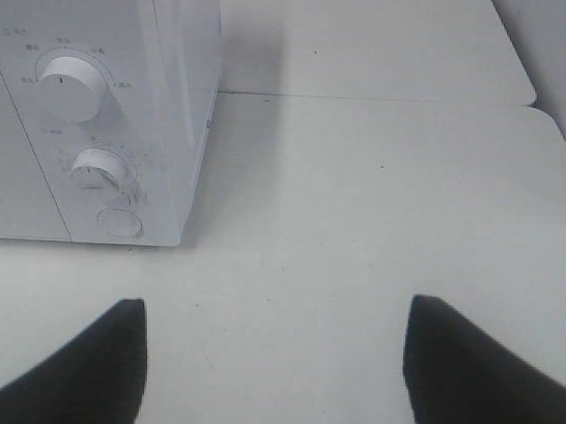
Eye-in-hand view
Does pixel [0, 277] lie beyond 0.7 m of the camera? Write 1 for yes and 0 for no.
0
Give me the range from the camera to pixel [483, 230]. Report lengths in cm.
About 49.5 cm.
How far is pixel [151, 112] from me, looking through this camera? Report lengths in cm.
33.7 cm or so.
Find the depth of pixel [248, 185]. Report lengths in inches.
Approximately 20.5 in.
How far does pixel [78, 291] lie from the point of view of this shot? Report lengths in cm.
That's 43.3 cm.
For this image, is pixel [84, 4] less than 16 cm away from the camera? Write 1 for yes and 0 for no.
0
